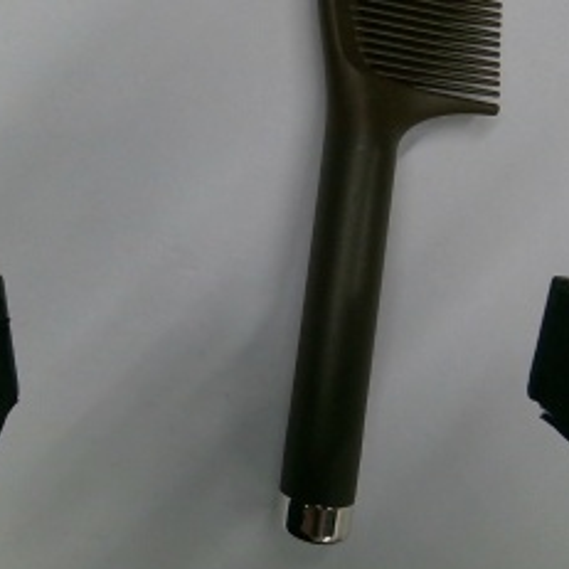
**Question:** How much does the handle measure along its longest side? Tell me briefly.
**Answer:** My estimate is 0.092 m.

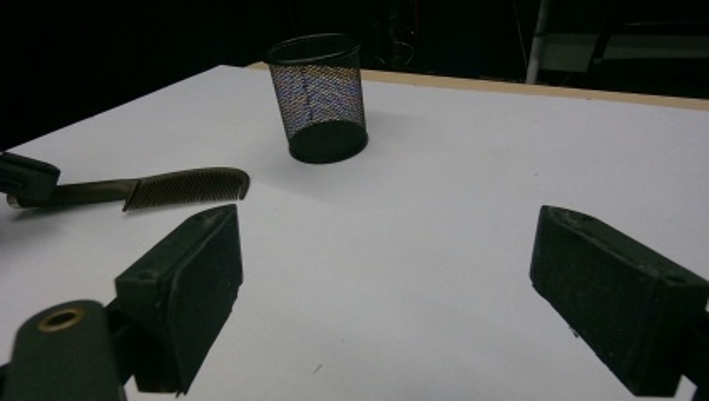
**Question:** How much does the cup measure along its longest side? Tell me briefly.
**Answer:** My estimate is 0.128 m.

